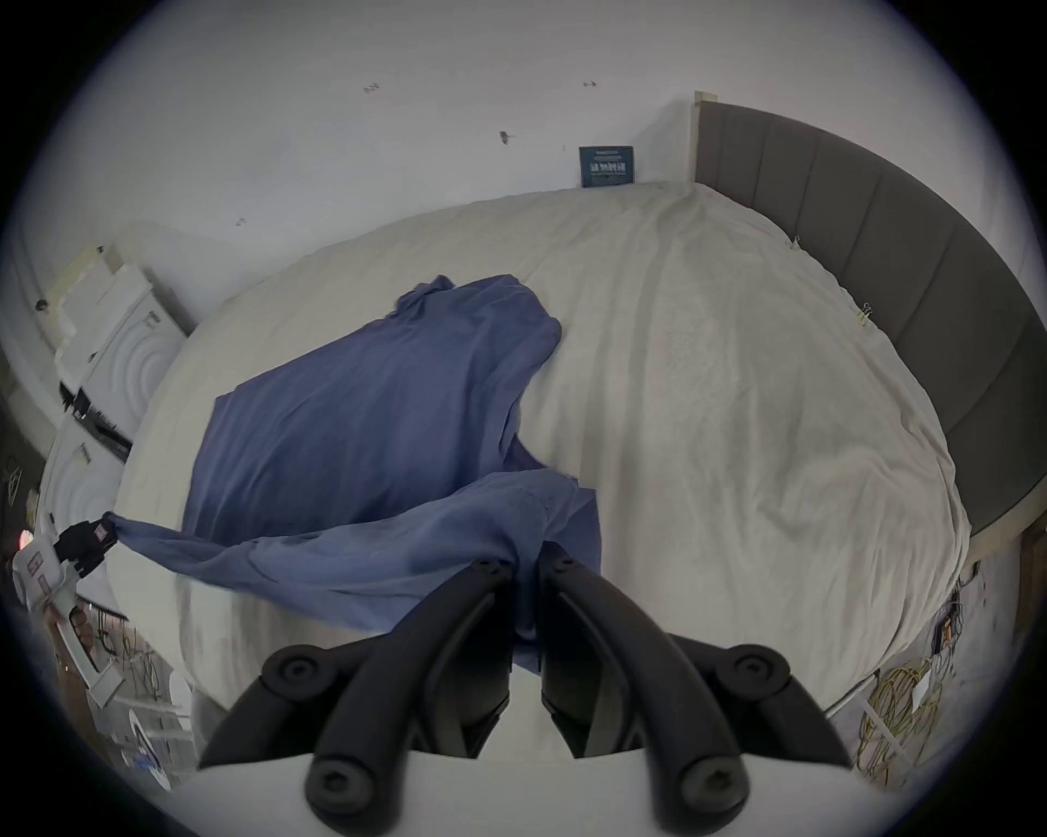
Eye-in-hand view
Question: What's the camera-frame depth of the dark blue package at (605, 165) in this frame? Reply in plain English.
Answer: Looking through the camera, the dark blue package at (605, 165) is about 74.7 centimeters away.

